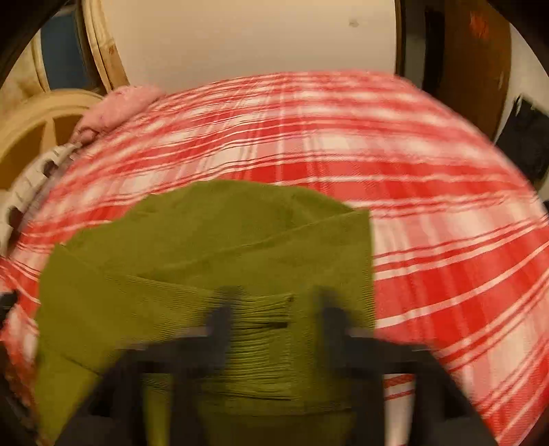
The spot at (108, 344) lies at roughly 5 inches from the camera.
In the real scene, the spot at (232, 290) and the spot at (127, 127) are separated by 35 inches, point to point.
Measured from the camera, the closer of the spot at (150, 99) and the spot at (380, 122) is the spot at (380, 122).
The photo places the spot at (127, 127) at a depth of 24 inches.
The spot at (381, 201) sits 8 inches from the camera.
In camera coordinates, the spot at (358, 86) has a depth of 22 inches.
